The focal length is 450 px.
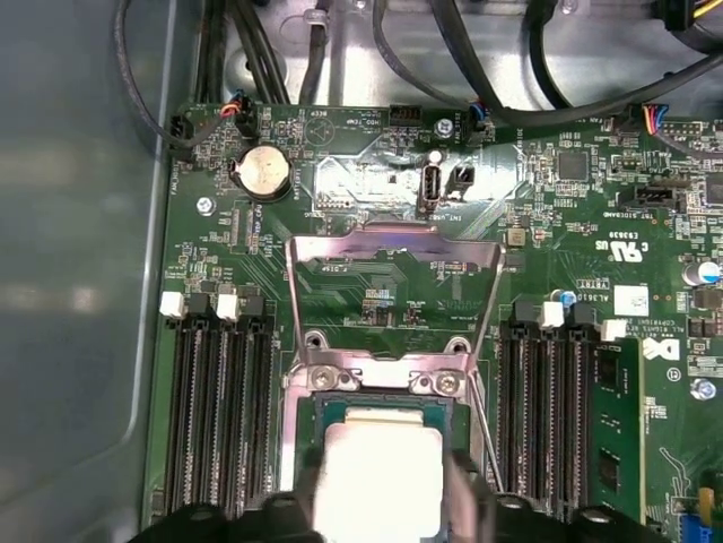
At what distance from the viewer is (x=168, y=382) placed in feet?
0.558

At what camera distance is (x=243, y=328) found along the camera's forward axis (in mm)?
169

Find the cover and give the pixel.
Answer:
(397, 240)

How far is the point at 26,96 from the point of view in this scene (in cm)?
11.0

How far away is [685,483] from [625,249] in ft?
0.295

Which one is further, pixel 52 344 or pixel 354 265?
pixel 354 265

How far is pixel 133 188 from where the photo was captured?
0.161 metres

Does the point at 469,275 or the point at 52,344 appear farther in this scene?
the point at 469,275

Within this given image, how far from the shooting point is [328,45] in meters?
0.201

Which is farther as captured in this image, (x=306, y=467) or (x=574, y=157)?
(x=574, y=157)

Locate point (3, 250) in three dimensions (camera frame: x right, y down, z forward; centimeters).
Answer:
(-8.5, -0.6, 10.5)

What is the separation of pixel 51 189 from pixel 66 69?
34mm

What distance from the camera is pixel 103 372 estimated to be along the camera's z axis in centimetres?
14.7

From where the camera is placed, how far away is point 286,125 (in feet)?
0.600

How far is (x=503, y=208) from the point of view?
177 millimetres

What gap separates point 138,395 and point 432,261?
0.401 ft

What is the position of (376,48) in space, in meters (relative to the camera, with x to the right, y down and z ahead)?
(0.007, -0.102, 0.199)

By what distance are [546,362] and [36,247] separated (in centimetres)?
16.7
